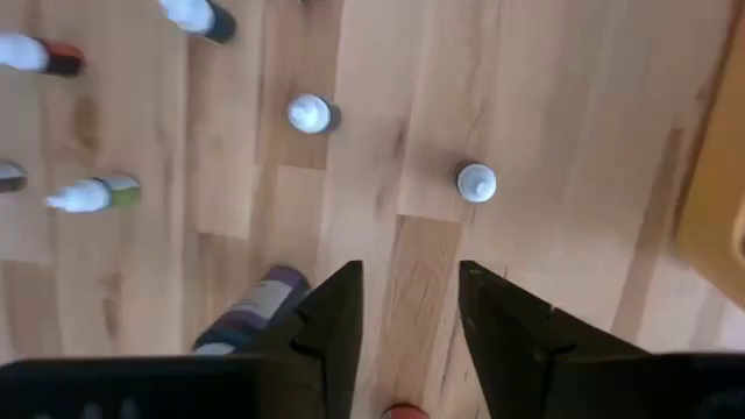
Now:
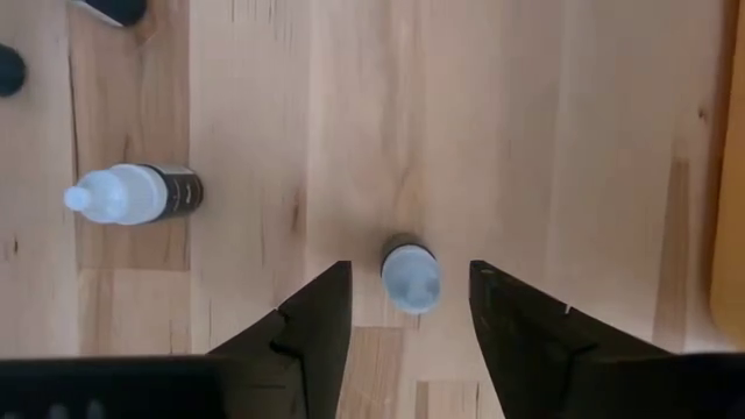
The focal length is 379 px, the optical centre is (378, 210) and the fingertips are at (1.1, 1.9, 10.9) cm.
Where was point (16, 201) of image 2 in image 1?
[222, 113]
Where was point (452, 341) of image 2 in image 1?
[493, 233]
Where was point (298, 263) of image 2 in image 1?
[397, 175]
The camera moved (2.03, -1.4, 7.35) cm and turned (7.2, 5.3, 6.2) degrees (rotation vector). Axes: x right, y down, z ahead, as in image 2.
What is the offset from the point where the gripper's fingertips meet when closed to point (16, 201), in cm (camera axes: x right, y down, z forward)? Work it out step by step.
Same point in image 1: (222, 113)
Lens distortion: small
Without the rotation = (222, 113) rotated by (-7.2, -5.3, -6.2) degrees = (176, 179)
Disparity in x = 176 − 16 = 160 px
Pixels from centre = 176 − 378 = -202 px
Depth = (focal length × move right − pixels from centre × move ahead) / disparity = (379 × 2.03 − (-202) × 7.35) / 160 = (769.37 − (-1484.7)) / 160 = 2254.07 / 160 = 14.1 cm
Right of the camera ≈ -13.7 cm
Down from the camera ≈ -0.3 cm
Offset = (right, down, depth) − fingertips = (-13.7, -0.3, 14.1) − (1.1, 1.9, 10.9) = (-14.8, -2.2, 3.2) cm
Would closing now pinch that exact spot? no
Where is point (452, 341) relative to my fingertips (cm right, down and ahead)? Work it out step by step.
Same point in image 1: (493, 233)
Lens distortion: small
Without the rotation = (493, 233) rotated by (-7.2, -5.3, -6.2) degrees = (461, 270)
Disparity in y = 270 − 341 = -71 px
Pixels from centre = 270 − 210 = 60 px
Depth = (focal length × move down − pixels from centre × move ahead) / disparity = (379 × (-1.4) − 60 × 7.35) / (-71) = (-530.6 − 441) / (-71) = -971.6 / (-71) = 13.7 cm
Right of the camera = (x − centre x) × depth / focal length = (452 − 378) × 13.7 / 379 = 2.7 cm
Down from the camera = (y − centre y) × depth / focal length = (341 − 210) × 13.7 / 379 = 4.7 cm
Offset = (right, down, depth) − fingertips = (2.7, 4.7, 13.7) − (1.1, 1.9, 10.9) = (1.6, 2.8, 2.8) cm
Would closing now pinch that exact spot? no
